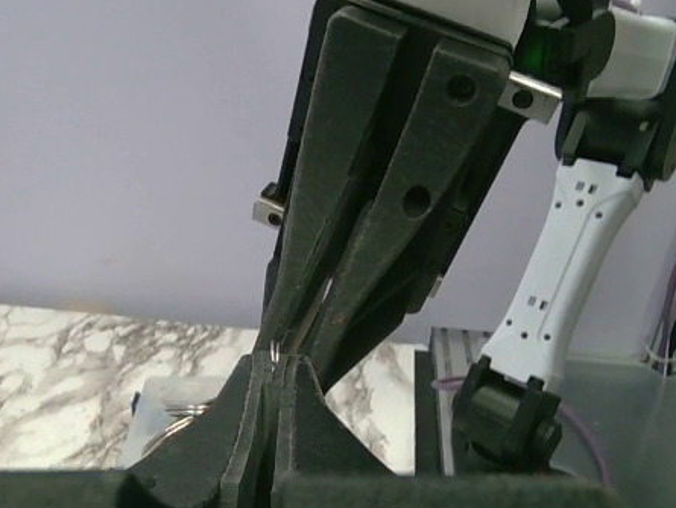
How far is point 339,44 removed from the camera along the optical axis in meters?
0.166

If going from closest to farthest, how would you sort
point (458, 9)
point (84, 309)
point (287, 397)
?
point (287, 397) < point (458, 9) < point (84, 309)

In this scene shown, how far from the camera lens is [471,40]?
0.553 ft

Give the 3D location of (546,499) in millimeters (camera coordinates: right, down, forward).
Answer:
(12, 14, 33)

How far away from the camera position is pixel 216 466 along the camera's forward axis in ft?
0.260

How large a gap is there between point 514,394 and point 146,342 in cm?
51.1

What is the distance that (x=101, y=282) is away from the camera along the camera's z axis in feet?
2.903

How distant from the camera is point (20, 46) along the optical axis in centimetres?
75.9

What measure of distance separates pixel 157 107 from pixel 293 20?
8.24 inches

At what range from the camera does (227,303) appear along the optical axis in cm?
87.6

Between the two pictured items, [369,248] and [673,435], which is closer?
[369,248]

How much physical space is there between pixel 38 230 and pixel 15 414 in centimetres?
31.1

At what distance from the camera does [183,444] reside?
88 millimetres

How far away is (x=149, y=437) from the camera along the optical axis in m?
0.584

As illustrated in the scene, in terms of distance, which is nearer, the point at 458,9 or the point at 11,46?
the point at 458,9

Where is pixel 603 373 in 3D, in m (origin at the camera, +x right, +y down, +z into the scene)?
(0.349, 0.158, 0.792)

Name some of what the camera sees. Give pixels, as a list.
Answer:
- small clear box (166, 409)

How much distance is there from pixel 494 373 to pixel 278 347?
378 mm
